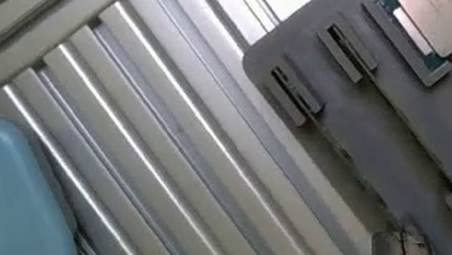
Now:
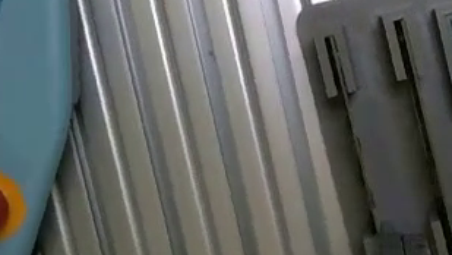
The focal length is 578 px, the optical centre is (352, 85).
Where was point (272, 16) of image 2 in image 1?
[221, 73]
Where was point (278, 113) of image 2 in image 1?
[264, 158]
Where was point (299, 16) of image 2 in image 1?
[244, 62]
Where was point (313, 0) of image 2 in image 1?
[251, 41]
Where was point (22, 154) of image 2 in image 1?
out of view
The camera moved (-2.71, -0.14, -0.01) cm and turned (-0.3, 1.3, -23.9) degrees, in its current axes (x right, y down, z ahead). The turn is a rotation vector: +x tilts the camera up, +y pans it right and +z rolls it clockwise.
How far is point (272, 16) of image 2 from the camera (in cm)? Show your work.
Same point in image 1: (221, 73)
Lens distortion: small
Corrected for the turn = (221, 73) rotated by (0.3, -1.3, 23.9) degrees = (224, 15)
Shift in x = 224 - 272 = -48 px
Pixels from centre = 224 - 352 = -128 px
Depth = (focal length · move right - pixels from centre · move ahead) / shift = (578 · (-2.71) - (-128) · (-0.01)) / (-48) = (-1566.38 - 1.28) / (-48) = -1567.66 / (-48) = 32.7 cm
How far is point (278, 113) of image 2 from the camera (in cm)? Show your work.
Same point in image 1: (264, 158)
Lens distortion: small
Corrected for the turn = (264, 158) rotated by (0.3, -1.3, 23.9) degrees = (229, 111)
Shift in x = 229 - 278 = -49 px
Pixels from centre = 229 - 352 = -123 px
Depth = (focal length · move right - pixels from centre · move ahead) / shift = (578 · (-2.71) - (-123) · (-0.01)) / (-49) = (-1566.38 - 1.23) / (-49) = -1567.61 / (-49) = 32.0 cm
